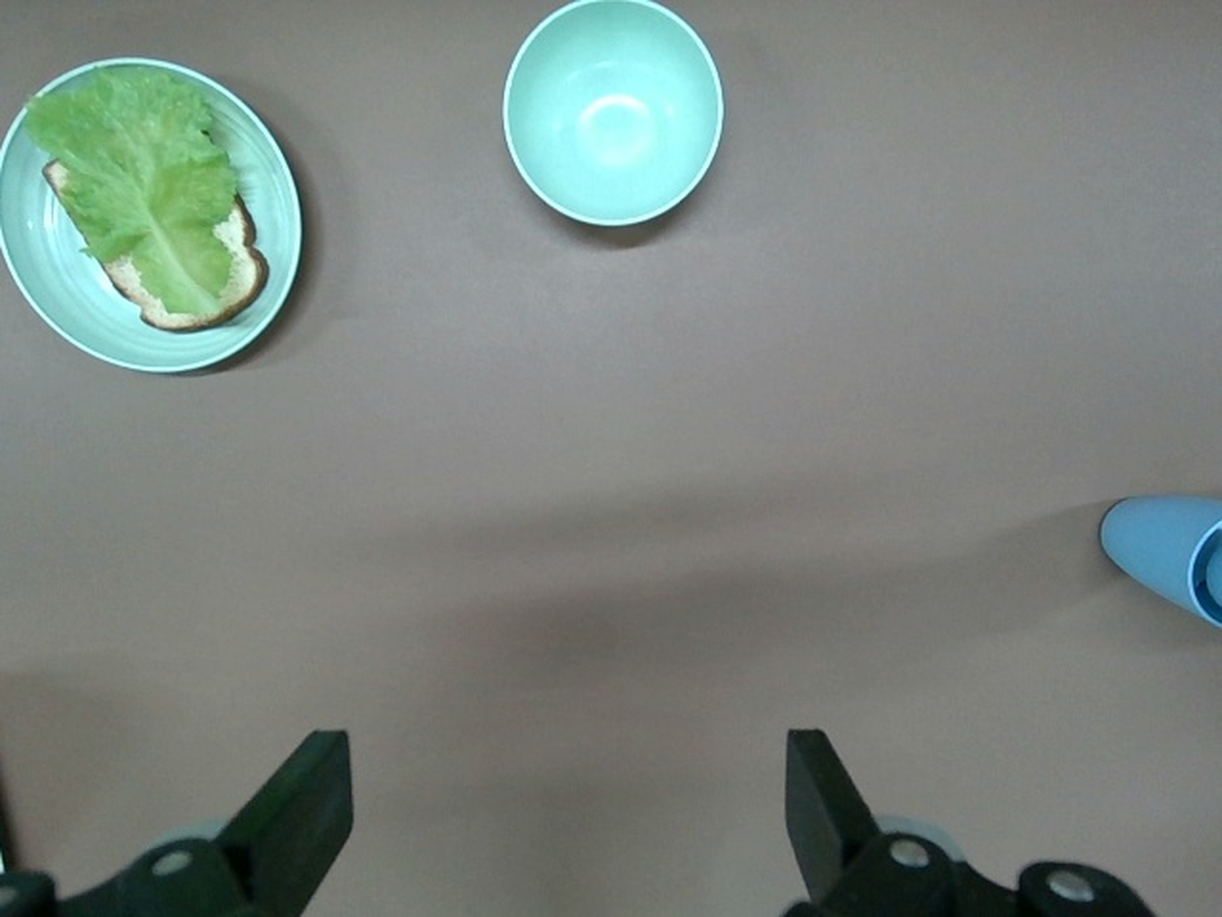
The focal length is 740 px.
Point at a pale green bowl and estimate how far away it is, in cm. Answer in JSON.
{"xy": [613, 86], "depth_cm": 48.8}
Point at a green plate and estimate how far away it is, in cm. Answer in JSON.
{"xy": [65, 285], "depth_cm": 50.6}
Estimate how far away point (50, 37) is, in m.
0.493
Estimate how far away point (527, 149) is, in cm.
47.5
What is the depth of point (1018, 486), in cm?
54.4
